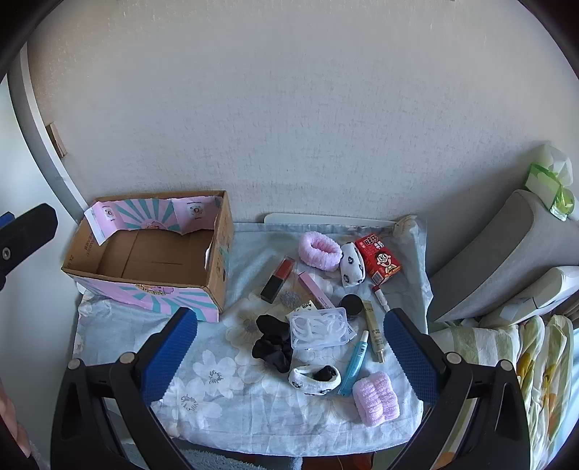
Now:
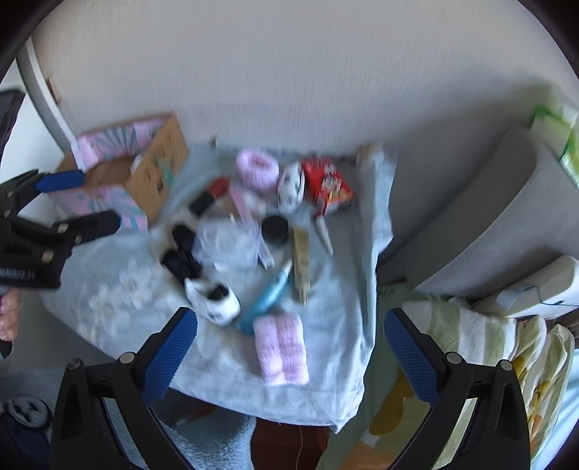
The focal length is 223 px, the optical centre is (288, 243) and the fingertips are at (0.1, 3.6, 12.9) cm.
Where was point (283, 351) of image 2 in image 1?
[383, 401]
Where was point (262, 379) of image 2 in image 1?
[364, 425]
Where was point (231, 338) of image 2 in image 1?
[334, 403]
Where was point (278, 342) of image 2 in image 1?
[378, 395]
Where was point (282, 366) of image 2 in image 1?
[383, 410]
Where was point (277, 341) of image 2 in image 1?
[377, 395]
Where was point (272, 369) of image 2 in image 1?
[377, 415]
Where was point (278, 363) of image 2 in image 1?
[381, 410]
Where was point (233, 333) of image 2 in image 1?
[335, 398]
